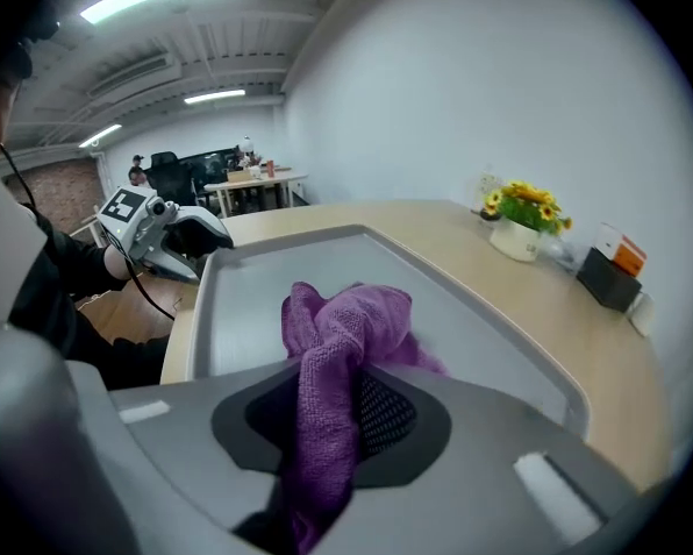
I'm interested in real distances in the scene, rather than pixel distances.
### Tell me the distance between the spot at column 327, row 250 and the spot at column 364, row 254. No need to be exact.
2 inches

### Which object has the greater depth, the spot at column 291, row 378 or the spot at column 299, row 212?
the spot at column 299, row 212

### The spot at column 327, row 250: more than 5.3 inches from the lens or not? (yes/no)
yes

